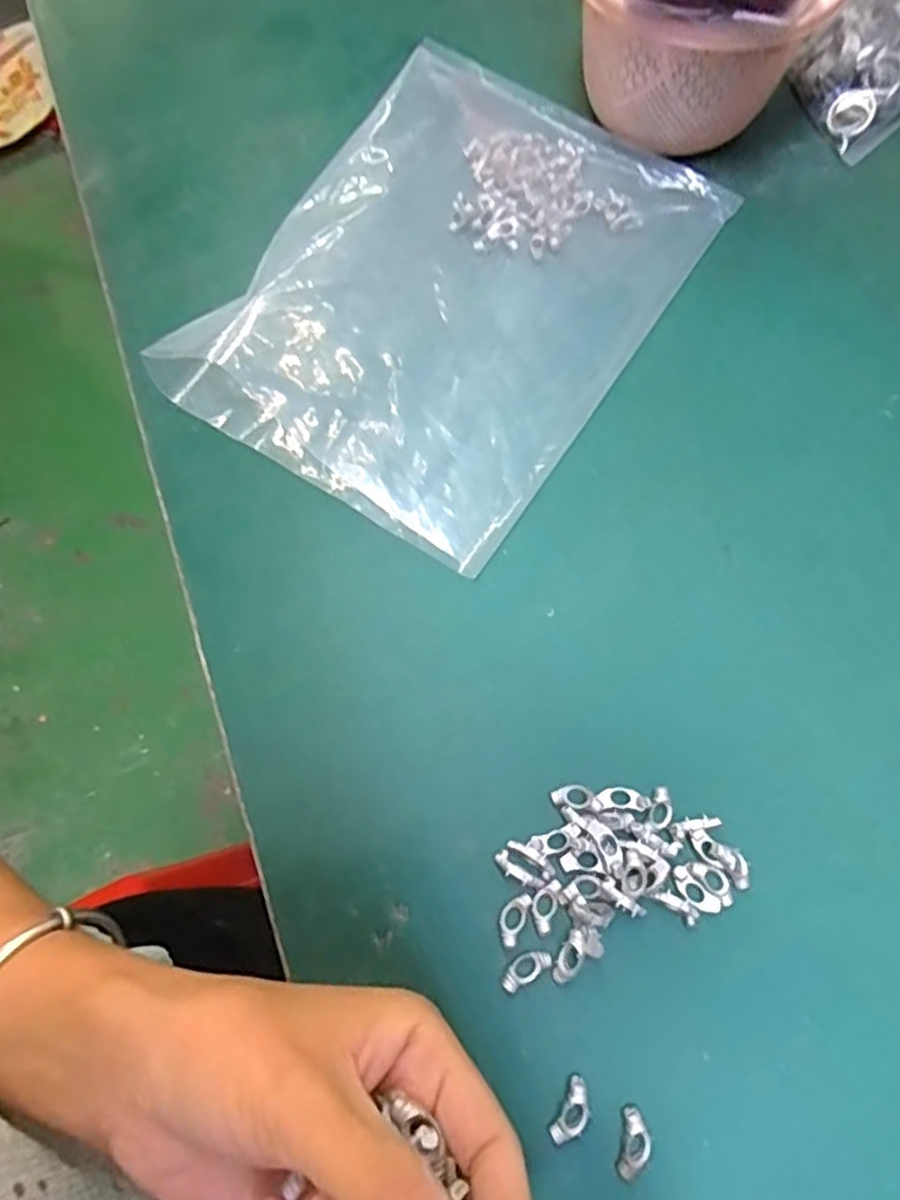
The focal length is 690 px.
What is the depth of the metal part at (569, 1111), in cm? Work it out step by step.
Endpoints: (583, 1080), (556, 1146)
Physical size ≈ 2.5 cm
Size in the image = √((583 - 556)² + (1146 - 1080)²) = 71 px
Depth = focal length · physical size / size in the image = 690 · 2.5 / 71 = 24.3 cm
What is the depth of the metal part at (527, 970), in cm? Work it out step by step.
Endpoints: (502, 985), (550, 954)
Physical size ≈ 2.2 cm
Size in the image = √((550 - 502)² + (985 - 954)²) = 57 px
Depth = focal length · physical size / size in the image = 690 · 2.2 / 57 = 26.6 cm
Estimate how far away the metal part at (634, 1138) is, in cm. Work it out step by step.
Endpoints: (636, 1105), (627, 1182)
Physical size ≈ 2.7 cm
Size in the image = √((636 - 627)² + (1182 - 1105)²) = 78 px
Depth = focal length · physical size / size in the image = 690 · 2.7 / 78 = 23.9 cm
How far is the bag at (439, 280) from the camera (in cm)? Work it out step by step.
Endpoints: (567, 108), (304, 480)
Physical size ≈ 24.1 cm
Size in the image = √((567 - 304)² + (480 - 108)²) = 456 px
Depth = focal length · physical size / size in the image = 690 · 24.1 / 456 = 36.5 cm
